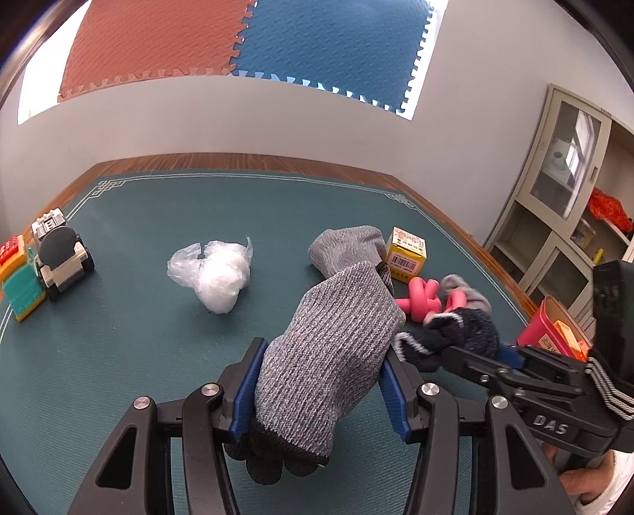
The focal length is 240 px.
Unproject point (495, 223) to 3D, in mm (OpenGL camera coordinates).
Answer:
(1109, 350, -1231)

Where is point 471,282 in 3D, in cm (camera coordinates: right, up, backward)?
(24.8, -0.6, -34.5)

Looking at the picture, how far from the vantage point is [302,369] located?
0.289 feet

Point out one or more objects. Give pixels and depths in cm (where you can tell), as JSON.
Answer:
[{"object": "blocky toy truck", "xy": [60, 254]}, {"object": "table", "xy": [159, 337], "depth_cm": 15.7}, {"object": "crumpled clear plastic bag", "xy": [216, 275]}]

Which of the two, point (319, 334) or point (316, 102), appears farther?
point (316, 102)

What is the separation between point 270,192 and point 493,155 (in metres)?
1.138

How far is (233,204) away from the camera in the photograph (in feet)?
1.125

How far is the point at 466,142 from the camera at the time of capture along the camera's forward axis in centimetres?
78.0

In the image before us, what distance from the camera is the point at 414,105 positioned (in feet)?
2.079

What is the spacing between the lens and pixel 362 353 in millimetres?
97

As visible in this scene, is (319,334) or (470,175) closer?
(319,334)

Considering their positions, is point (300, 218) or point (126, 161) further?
point (126, 161)

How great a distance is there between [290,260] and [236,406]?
0.212 m

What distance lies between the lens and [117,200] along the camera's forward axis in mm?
285

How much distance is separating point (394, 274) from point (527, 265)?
157.9cm

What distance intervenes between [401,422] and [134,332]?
19.6cm

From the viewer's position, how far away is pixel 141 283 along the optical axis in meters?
0.189

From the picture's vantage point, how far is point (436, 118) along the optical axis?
0.682m
